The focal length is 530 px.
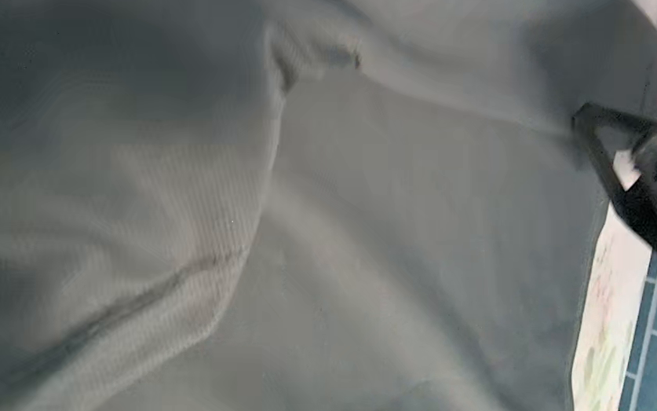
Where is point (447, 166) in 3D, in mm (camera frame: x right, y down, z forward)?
(53, -16, 235)

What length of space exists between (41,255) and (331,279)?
9.9 centimetres

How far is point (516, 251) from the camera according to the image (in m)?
0.32

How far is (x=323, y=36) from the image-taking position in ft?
0.53

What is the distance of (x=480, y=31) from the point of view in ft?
0.76

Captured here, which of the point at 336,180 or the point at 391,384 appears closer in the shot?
the point at 336,180

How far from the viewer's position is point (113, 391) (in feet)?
0.46

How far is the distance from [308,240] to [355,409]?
8.3 centimetres

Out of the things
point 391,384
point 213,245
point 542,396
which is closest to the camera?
point 213,245

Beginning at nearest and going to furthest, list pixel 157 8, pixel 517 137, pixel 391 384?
1. pixel 157 8
2. pixel 391 384
3. pixel 517 137

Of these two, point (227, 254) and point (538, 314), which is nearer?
point (227, 254)

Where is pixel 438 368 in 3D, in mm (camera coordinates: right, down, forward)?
(56, 76, 273)

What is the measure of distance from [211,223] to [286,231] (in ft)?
0.10

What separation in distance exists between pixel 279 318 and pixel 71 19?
106 millimetres

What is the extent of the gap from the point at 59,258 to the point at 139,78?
42 millimetres

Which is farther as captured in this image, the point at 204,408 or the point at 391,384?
the point at 391,384

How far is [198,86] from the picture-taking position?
136 millimetres

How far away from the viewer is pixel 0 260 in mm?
113

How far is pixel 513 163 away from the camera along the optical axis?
0.29 m

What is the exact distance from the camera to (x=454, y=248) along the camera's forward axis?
258 millimetres

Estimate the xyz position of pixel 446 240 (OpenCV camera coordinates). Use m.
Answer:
(0.056, 0.015, 0.249)

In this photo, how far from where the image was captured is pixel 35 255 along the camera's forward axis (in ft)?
0.39
